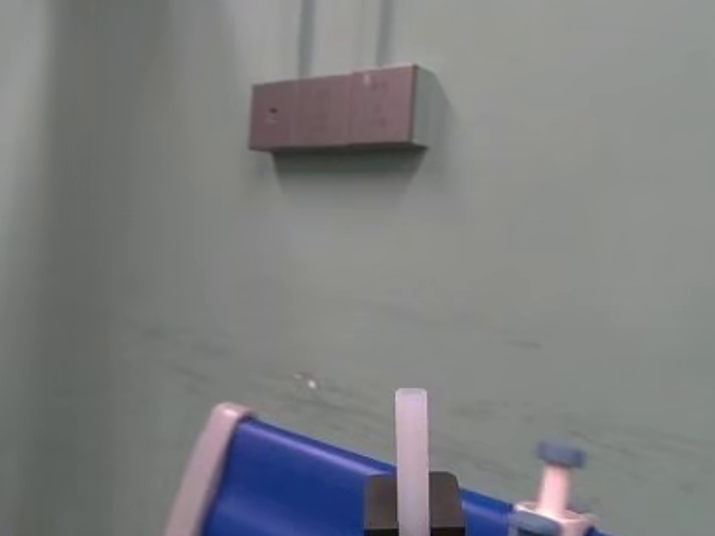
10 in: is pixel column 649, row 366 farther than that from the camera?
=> Yep.
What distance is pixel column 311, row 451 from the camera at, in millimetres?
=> Approx. 386 mm.
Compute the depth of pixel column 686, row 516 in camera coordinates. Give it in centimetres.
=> Approx. 62.3 cm.
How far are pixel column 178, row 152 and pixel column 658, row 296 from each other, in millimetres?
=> Approx. 742 mm.
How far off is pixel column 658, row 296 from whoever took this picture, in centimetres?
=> Approx. 64.1 cm.
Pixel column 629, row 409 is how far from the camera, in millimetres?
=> Approx. 656 mm.
